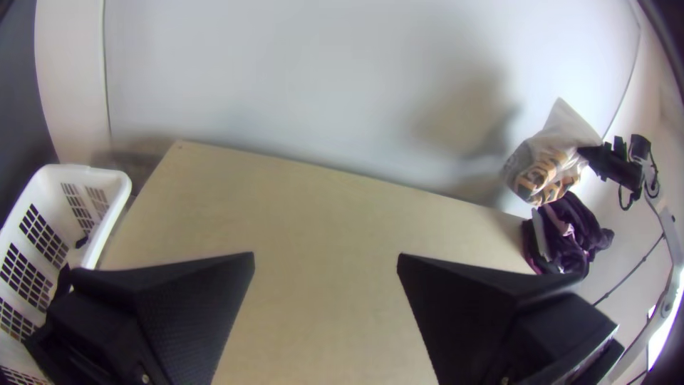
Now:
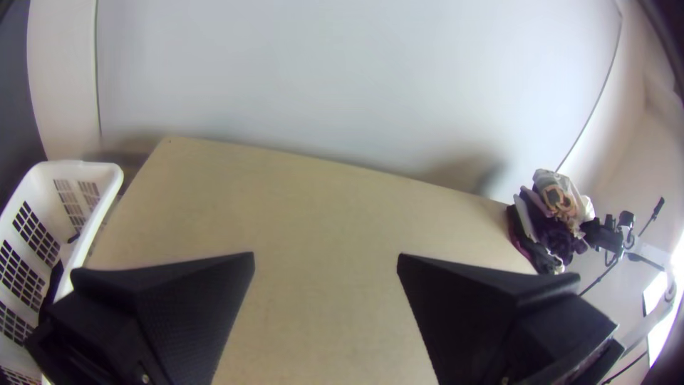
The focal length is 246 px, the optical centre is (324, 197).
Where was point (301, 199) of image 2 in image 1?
[314, 213]
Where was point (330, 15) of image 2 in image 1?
[348, 18]
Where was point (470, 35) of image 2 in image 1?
[493, 43]
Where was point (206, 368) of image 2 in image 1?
on the gripper
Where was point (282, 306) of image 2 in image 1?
[292, 328]
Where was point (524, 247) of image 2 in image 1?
[537, 265]
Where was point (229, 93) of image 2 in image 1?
[241, 97]
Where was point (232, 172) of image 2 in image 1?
[243, 183]
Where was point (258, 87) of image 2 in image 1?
[272, 91]
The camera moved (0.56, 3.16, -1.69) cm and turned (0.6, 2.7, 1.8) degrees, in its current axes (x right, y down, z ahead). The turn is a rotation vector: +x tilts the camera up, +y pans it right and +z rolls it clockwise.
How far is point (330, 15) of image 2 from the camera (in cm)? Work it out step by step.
Same point in image 1: (348, 18)
Lens distortion: too large to triangulate
Estimated depth: about 43.1 cm
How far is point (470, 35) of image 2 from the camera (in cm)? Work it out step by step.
Same point in image 1: (493, 43)
Lens distortion: too large to triangulate
Estimated depth: about 45.0 cm
